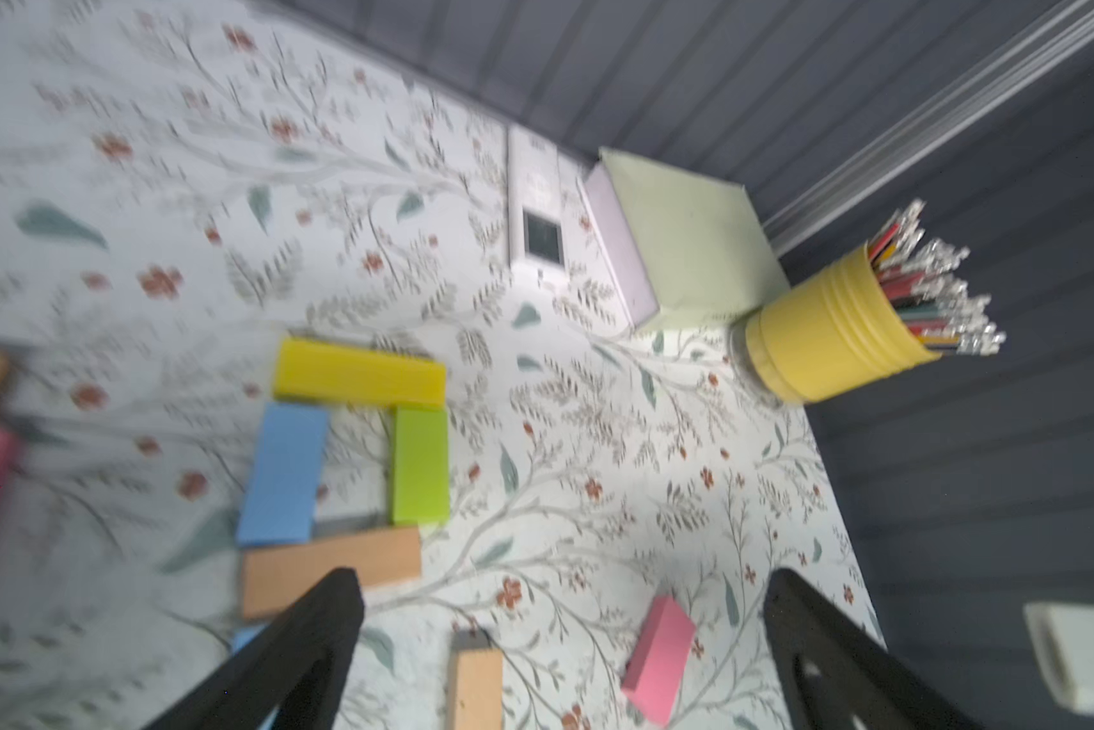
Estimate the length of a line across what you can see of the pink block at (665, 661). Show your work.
Real size ≈ 3.5 cm
Opposite edges: (634, 652), (684, 667)
Size in the image = √((684 − 634)² + (667 − 652)²) = 52 px
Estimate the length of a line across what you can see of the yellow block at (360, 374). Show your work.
Real size ≈ 3.0 cm
Opposite edges: (358, 403), (362, 349)
Size in the image = √((362 − 358)² + (403 − 349)²) = 54 px
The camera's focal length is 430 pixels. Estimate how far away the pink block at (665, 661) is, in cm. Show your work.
Distance from the camera = focal length × real size / size in the image = 430 × 3.5 / 52 = 28.9 cm
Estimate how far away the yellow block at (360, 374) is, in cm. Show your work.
Distance from the camera = focal length × real size / size in the image = 430 × 3.0 / 54 = 23.9 cm
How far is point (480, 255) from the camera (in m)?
0.348
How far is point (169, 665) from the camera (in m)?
0.171
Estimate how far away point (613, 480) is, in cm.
33.0
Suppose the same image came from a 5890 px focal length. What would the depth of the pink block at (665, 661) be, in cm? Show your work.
Distance from the camera = focal length × real size / size in the image = 5890 × 3.5 / 52 = 396.4 cm
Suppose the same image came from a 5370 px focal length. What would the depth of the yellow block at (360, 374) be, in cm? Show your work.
Distance from the camera = focal length × real size / size in the image = 5370 × 3.0 / 54 = 298.3 cm
